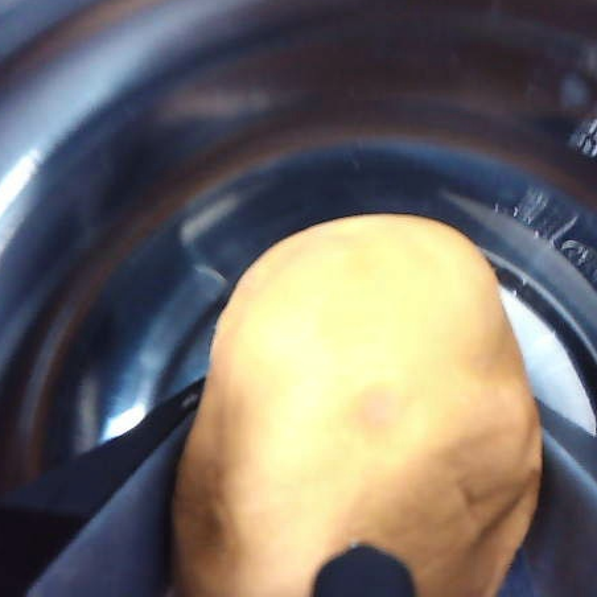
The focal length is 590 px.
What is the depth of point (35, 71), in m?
0.119
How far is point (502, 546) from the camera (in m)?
0.090
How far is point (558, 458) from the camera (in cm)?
9.9
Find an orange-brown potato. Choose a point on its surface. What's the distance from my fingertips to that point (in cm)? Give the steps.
Where the fingertips would meet: pixel (353, 393), depth ≈ 13.4 cm
Orange-brown potato: pixel (367, 412), depth ≈ 7.7 cm
Forward = object depth - fingertip depth = 7.7 - 13.4 = -5.7 cm
Right of the fingertips ≈ 0.2 cm
Down from the fingertips ≈ -0.8 cm
Distance = √(forward² + right² + down²) = √((-5.7)² + 0.2² + (-0.8)²) = 5.8 cm
